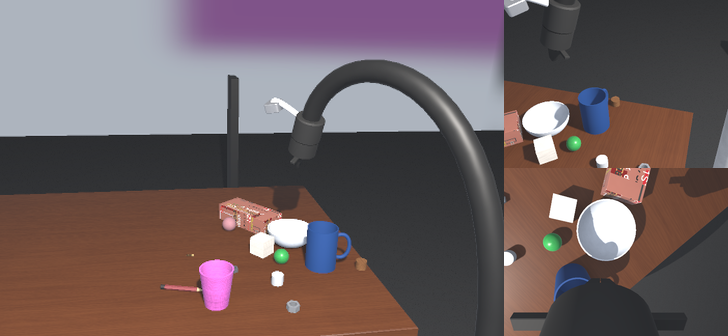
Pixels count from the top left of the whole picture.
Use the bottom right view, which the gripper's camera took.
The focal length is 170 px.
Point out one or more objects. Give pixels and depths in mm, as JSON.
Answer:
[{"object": "cap", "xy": [507, 257], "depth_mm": 327}, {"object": "cube", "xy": [562, 208], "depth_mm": 324}, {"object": "bowl", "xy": [606, 229], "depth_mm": 404}, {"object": "box", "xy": [628, 173], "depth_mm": 349}, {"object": "ball", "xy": [552, 242], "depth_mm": 335}]

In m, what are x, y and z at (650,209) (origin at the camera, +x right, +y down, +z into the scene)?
(0.089, -0.111, 0.437)

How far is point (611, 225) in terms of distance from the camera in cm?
40.7

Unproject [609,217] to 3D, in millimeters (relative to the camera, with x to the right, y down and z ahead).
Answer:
(-17, -83, 400)

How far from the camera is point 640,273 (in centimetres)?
46.0

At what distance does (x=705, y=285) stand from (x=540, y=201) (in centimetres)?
145.2

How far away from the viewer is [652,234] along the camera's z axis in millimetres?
451

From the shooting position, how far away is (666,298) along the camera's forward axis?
1.319 metres

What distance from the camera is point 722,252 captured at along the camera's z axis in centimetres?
141.6

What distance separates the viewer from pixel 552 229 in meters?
0.368

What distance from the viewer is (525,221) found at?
0.348 m

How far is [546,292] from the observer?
387mm

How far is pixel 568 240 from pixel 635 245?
17.4cm

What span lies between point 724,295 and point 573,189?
1634 millimetres
